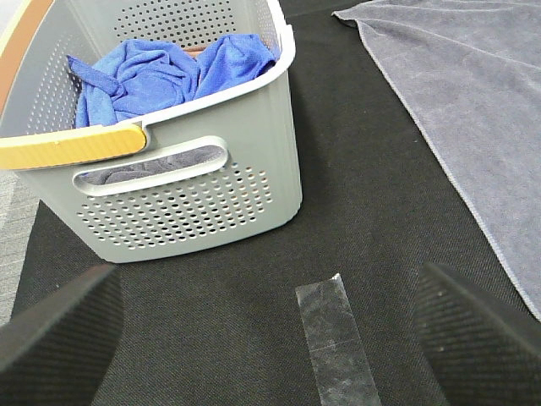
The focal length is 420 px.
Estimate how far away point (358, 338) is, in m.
0.359
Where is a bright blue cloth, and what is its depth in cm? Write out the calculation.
Position in the image: (161, 71)
Edges: (78, 93), (264, 44)
Apparent span = √((264 - 78)² + (93 - 44)²) = 192 px
True span ≈ 24.0 cm
Depth = focal length × true span / apparent span = 420 × 24.0 / 192 = 52.5 cm
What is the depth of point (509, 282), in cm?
36.9
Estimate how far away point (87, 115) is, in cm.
50.6
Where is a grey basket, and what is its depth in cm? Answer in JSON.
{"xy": [195, 194], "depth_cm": 37.1}
